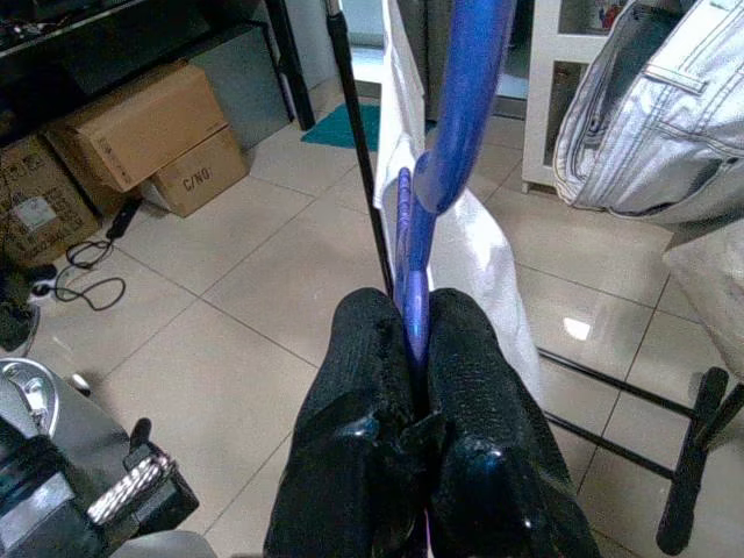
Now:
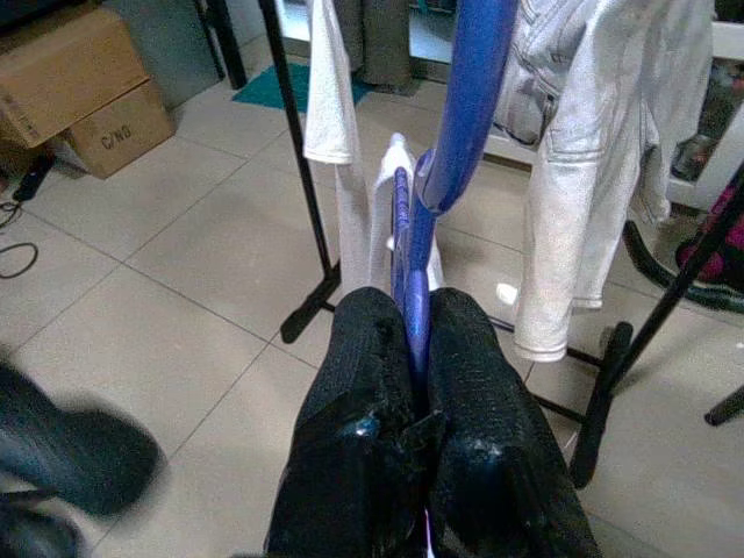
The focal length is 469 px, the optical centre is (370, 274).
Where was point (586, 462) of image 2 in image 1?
[679, 524]
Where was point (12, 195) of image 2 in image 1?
[105, 234]
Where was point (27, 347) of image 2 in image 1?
[112, 376]
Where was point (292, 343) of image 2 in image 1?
hidden
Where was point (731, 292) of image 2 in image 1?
out of view
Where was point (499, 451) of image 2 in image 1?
on the gripper
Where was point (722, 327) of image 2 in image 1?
out of view
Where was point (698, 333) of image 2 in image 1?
out of view
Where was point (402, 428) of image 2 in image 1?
on the gripper
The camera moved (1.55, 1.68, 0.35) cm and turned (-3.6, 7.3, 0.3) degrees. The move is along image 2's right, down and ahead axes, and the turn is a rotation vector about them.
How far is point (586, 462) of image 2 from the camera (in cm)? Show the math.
Match in image 1: (679, 524)
Lens distortion: small
With the camera's turn undone = (679, 524) rotated by (3.6, -7.3, -0.3) degrees = (593, 470)
Disparity in y = 470 - 462 = 8 px, too small to triangulate
Depth: about 82.5 cm
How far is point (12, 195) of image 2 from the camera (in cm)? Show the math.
Match in image 1: (105, 234)
Lens distortion: small
With the camera's turn undone = (105, 234) rotated by (3.6, -7.3, -0.3) degrees = (17, 201)
Disparity in y = 201 - 195 = 6 px, too small to triangulate
Depth: about 156.1 cm
